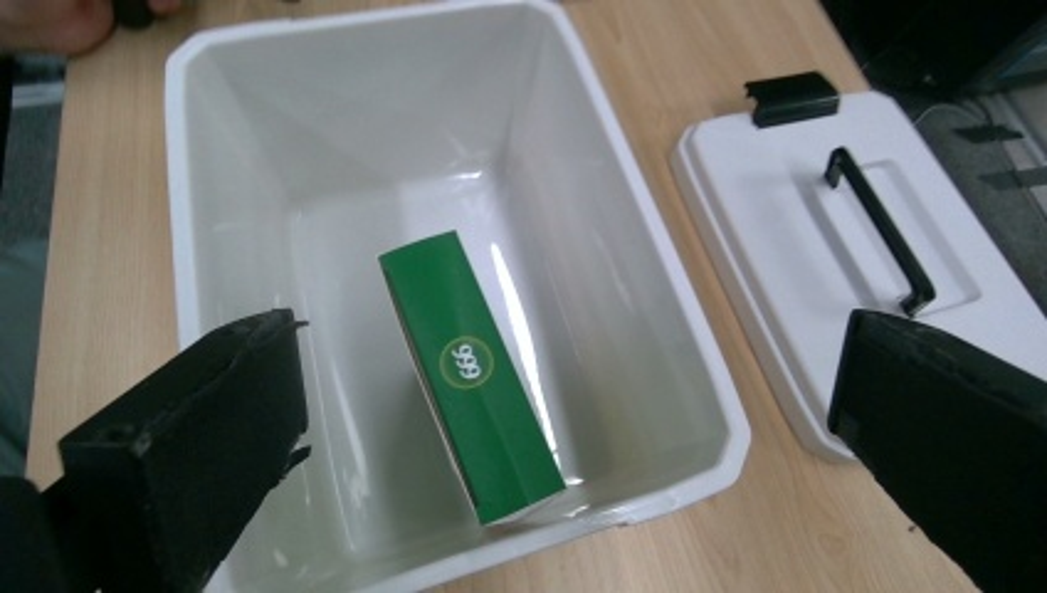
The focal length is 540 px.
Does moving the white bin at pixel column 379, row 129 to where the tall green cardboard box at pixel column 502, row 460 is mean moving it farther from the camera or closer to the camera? closer
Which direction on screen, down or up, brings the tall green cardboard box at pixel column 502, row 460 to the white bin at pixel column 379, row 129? up
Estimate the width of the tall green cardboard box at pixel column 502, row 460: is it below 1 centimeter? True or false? false
